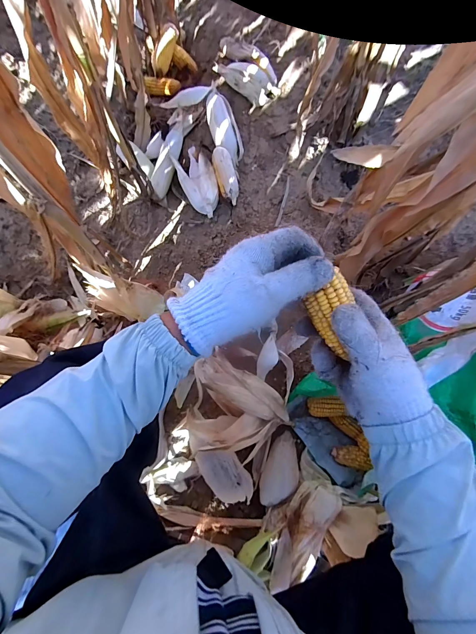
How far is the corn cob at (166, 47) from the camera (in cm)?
103.6
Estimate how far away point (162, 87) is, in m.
1.020
